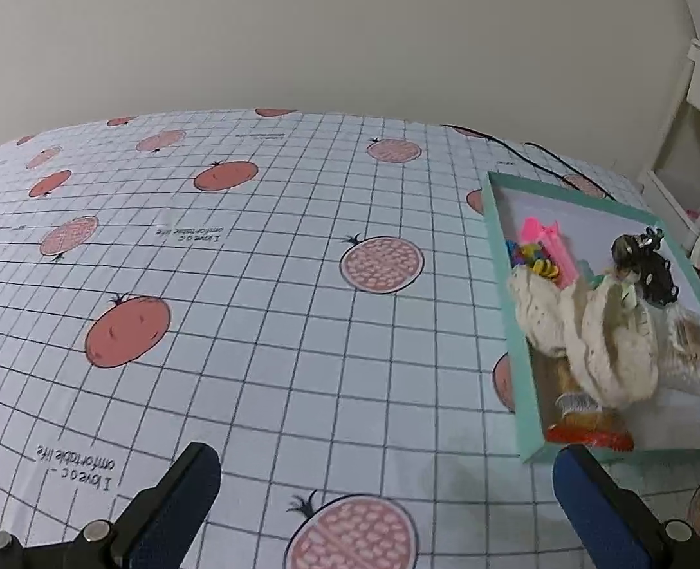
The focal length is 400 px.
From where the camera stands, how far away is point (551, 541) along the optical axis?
162 millimetres

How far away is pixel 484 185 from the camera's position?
0.38 meters

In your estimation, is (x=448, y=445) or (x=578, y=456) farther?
(x=448, y=445)

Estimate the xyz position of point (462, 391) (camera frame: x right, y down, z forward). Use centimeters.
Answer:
(7.0, 6.6, 23.3)

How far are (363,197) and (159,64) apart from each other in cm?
50.6

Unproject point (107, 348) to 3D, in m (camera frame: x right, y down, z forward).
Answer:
(-0.176, 0.040, 0.244)

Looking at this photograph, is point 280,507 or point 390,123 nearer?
point 280,507

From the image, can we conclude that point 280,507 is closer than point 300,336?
Yes

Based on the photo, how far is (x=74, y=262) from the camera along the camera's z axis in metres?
0.31

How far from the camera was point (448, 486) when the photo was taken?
0.19 metres

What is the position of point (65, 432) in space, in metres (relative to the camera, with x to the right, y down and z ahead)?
(-0.188, 0.087, 0.194)

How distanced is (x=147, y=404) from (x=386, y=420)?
0.15 meters

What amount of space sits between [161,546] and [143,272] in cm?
27.7

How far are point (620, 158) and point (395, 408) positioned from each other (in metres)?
0.65

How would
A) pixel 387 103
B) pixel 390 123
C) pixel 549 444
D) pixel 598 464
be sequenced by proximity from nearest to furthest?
pixel 598 464
pixel 549 444
pixel 390 123
pixel 387 103

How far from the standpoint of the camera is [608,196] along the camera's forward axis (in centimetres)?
44.4

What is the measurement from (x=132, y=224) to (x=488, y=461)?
368mm

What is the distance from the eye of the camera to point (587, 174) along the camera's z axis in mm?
494

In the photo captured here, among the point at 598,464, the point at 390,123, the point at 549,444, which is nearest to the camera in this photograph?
the point at 598,464

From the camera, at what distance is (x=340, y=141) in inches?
19.04

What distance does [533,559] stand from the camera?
0.15 meters

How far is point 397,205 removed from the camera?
380mm
